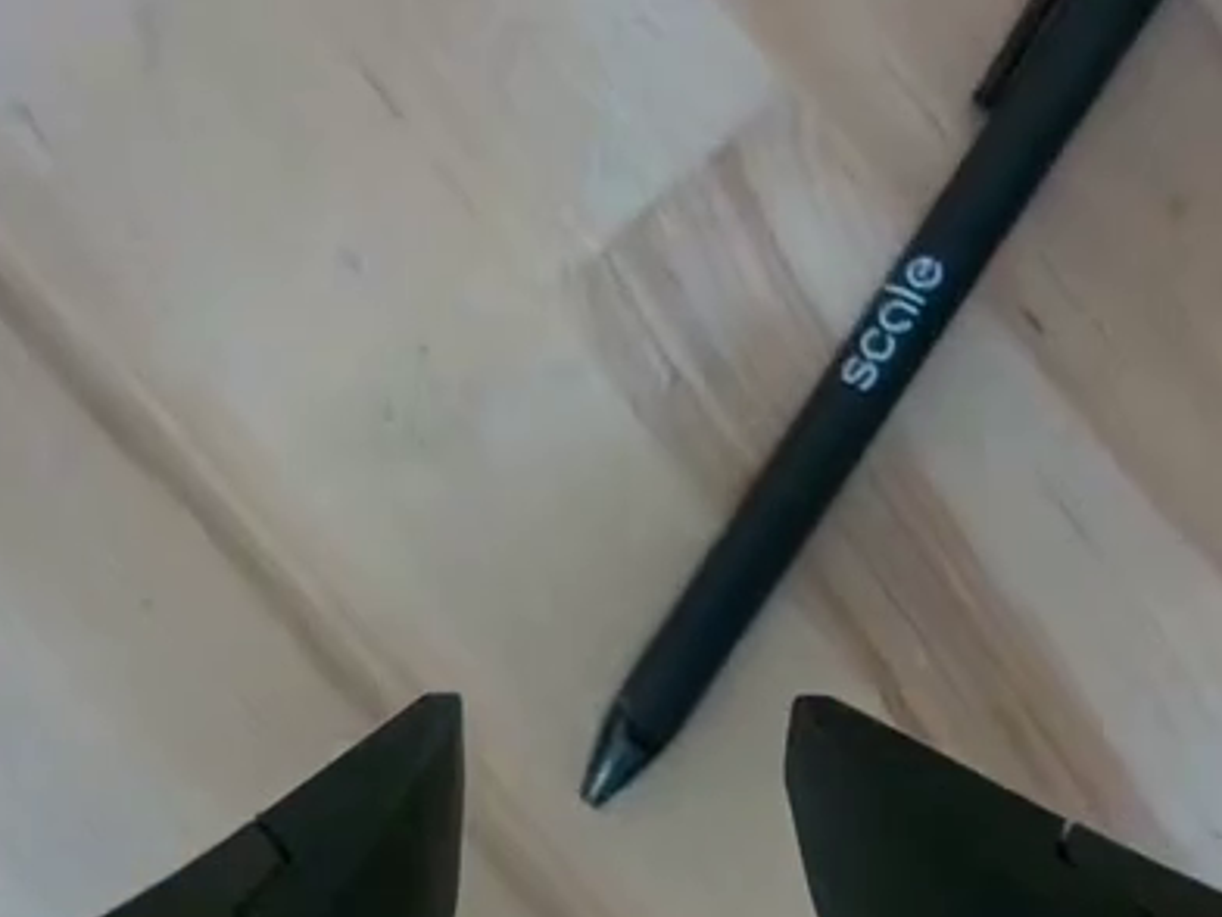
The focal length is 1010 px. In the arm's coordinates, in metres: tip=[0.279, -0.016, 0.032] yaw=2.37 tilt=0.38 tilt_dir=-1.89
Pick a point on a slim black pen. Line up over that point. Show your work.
Slim black pen: pixel (1073, 35)
Going straight down, the gripper lands at: (651, 698)
Error right in the image ≈ 0.054 m
Error up in the image ≈ 0.087 m
Image right, in the arm's axes = (cos(yaw), sin(yaw)) = (cos(2.37), sin(2.37)) = (-0.717, 0.697)
Image up, in the arm's axes = (-sin(yaw), cos(yaw)) = (-0.697, -0.717)
Move = error right × image right + error up × image up = 0.054 × (-0.717, 0.697) + 0.087 × (-0.697, -0.717) = (-0.099, -0.025) m
New position = tip + move = (0.279, -0.016) + (-0.099, -0.025) = (0.180, -0.041) m
Distance to move = √((-0.099)² + (-0.025)²) = 0.102 m
Lined up before the move (within 0.02 m)? 0.102 ≥ 0.02, so no
